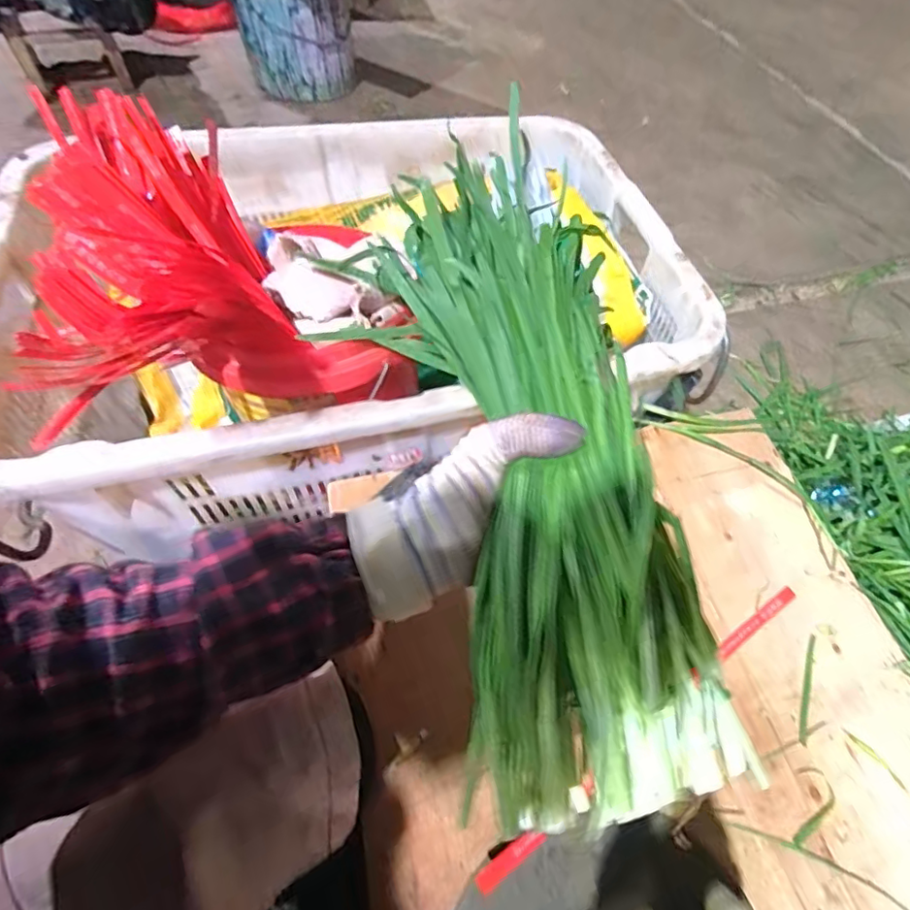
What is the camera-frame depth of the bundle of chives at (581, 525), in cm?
32.0
